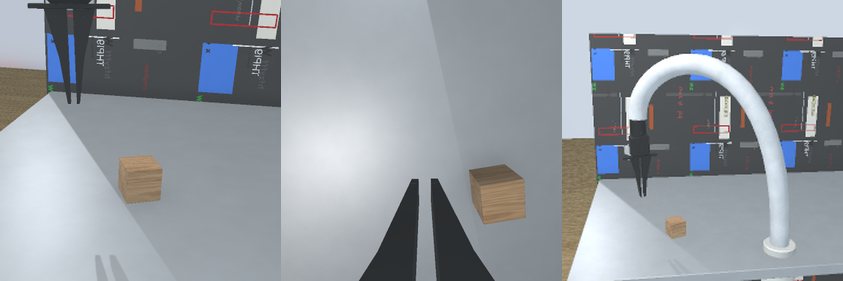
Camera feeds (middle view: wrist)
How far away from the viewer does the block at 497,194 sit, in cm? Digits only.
20.1
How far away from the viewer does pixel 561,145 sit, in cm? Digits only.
24.0
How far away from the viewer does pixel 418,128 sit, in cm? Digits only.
23.0
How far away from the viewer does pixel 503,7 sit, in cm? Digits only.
20.3
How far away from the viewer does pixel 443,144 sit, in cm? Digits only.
23.6
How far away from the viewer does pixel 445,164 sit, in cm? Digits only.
24.2
